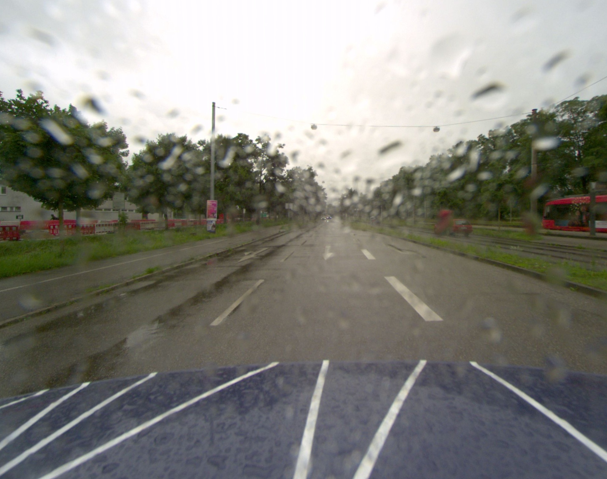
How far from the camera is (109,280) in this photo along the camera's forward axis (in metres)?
8.31

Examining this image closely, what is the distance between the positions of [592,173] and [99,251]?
180 ft

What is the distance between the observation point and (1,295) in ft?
22.8

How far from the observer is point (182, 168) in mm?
28610

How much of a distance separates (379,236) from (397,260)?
11149mm

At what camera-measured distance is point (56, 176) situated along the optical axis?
32.2 ft

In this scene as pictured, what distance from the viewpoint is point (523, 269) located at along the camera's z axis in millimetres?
7123

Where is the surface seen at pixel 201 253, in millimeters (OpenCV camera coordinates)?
(-4567, 585, 13685)

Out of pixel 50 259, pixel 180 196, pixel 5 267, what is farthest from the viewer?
pixel 180 196

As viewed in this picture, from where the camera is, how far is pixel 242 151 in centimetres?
4072

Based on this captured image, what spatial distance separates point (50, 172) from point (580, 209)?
3543 centimetres

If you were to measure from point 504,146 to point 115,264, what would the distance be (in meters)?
56.0

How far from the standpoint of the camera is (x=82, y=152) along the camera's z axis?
10368 mm

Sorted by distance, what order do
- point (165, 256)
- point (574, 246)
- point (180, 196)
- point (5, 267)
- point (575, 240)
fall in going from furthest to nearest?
point (180, 196) > point (575, 240) > point (574, 246) > point (165, 256) > point (5, 267)

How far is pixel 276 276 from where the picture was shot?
27.3ft

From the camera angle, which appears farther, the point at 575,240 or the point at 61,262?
the point at 575,240

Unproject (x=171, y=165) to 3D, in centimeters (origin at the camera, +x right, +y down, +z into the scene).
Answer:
(-1287, -735, 2911)

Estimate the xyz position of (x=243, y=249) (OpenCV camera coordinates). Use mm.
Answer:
(-3185, 508, 16065)

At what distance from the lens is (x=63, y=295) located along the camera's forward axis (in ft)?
22.6

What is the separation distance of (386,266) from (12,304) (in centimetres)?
883

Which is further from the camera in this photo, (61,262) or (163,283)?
(61,262)

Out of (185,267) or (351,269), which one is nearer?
(351,269)

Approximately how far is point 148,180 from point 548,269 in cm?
3112
